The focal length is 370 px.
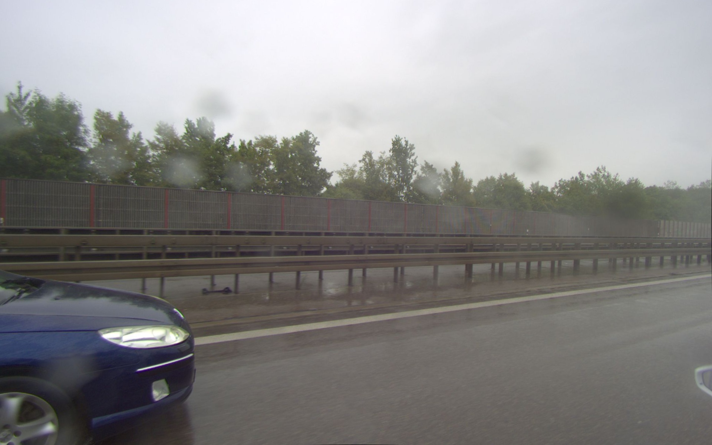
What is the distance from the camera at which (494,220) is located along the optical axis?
4106 cm

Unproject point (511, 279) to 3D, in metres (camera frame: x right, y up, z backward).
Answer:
(4.14, -1.41, -9.88)

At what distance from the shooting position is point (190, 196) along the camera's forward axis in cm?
2501

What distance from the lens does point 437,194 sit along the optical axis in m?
43.2

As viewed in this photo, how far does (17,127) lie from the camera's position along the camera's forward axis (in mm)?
21248

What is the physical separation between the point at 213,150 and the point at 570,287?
25973 millimetres

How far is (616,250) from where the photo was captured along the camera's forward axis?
1424 cm

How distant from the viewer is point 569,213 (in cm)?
5001

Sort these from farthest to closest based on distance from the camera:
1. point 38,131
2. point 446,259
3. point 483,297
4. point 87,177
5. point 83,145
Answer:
point 87,177 → point 83,145 → point 38,131 → point 446,259 → point 483,297

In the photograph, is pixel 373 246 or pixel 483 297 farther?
pixel 373 246

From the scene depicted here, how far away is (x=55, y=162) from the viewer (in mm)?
21779

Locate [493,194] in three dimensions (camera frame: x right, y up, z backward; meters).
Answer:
(17.07, 3.79, -46.46)

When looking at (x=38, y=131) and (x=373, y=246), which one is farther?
(x=38, y=131)

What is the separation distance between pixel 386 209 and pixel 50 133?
80.3 ft

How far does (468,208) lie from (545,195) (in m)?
20.0

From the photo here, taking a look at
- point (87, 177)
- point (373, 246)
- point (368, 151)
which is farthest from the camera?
point (368, 151)

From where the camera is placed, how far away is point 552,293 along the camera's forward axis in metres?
8.45

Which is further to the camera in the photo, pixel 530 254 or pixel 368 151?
pixel 368 151

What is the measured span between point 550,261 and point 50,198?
26268 mm

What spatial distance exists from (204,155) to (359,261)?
22958mm

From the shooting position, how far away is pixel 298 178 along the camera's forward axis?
30.9 m

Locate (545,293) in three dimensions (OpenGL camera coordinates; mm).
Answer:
(4219, -1486, -8248)

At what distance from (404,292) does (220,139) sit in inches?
1102
